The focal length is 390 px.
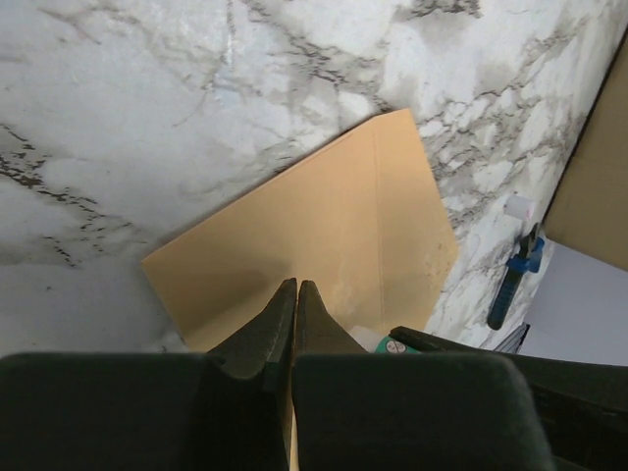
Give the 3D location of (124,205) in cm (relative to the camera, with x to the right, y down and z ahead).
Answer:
(-5.3, -1.0, 10.6)

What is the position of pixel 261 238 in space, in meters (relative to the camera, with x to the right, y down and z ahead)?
(-0.021, -0.001, 0.146)

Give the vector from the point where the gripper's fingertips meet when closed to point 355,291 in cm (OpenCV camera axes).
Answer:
(2.8, 1.0, 6.3)

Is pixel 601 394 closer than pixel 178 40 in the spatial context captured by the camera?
No

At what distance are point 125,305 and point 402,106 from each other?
0.470ft

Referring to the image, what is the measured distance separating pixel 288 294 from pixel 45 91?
0.08 meters

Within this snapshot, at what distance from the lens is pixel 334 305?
201 millimetres

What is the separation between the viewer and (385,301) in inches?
9.68

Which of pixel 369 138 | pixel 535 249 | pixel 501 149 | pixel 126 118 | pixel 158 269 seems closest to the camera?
pixel 126 118

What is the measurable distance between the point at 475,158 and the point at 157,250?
0.22m

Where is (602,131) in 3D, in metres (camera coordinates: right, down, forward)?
(0.332, -0.126, 0.442)

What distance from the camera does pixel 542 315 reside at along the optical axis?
734mm

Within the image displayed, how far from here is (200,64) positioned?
0.10 m

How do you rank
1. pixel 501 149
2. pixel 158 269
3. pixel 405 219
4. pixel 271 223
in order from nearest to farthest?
1. pixel 158 269
2. pixel 271 223
3. pixel 405 219
4. pixel 501 149

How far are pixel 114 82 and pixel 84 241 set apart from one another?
1.65 inches

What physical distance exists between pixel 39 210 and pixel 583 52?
43.1cm

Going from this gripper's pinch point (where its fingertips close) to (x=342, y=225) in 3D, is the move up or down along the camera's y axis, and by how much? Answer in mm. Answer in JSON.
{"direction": "up", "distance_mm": 26}

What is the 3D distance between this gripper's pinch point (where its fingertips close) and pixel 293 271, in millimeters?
19

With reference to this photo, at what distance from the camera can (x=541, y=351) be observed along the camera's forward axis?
751mm

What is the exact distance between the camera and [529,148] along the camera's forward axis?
34.2 centimetres

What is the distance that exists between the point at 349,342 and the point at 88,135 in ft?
0.26

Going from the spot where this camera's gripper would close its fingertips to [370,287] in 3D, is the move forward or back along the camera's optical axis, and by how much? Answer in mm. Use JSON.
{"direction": "forward", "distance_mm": 74}

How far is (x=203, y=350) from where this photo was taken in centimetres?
14.8

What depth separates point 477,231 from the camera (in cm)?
32.8

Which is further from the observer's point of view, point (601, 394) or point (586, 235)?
point (586, 235)

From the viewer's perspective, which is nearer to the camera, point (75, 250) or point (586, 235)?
point (75, 250)

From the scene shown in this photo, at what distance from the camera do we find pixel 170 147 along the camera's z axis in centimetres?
10.9
